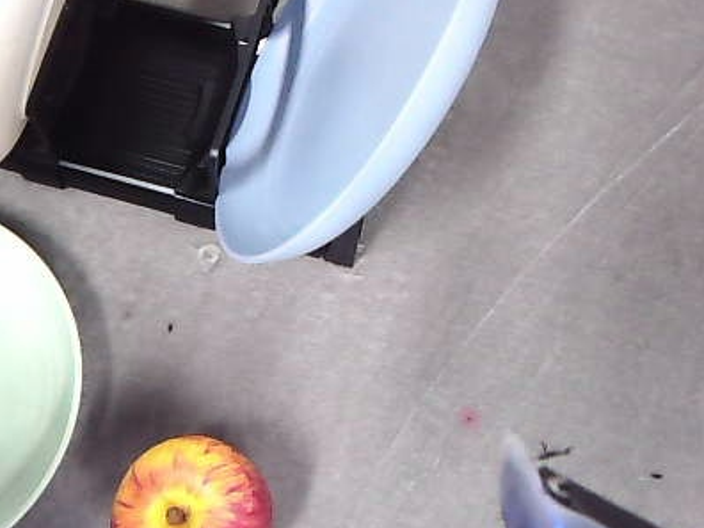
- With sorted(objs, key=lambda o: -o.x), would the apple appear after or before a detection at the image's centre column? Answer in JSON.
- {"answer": "after"}
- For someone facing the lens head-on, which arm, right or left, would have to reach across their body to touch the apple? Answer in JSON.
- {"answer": "left"}
